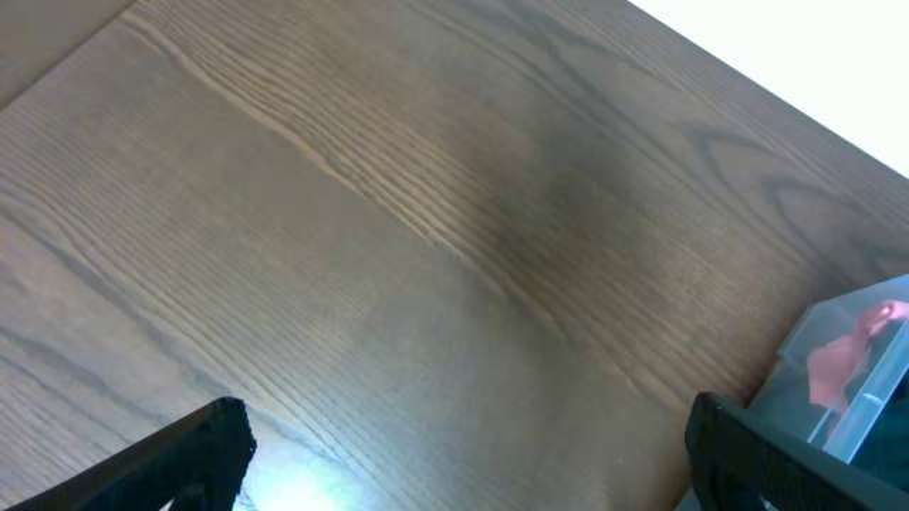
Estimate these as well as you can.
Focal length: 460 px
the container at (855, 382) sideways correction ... right by 9.7 inches
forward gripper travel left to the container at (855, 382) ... 5.8 inches
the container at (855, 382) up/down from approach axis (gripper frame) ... down by 4.8 inches
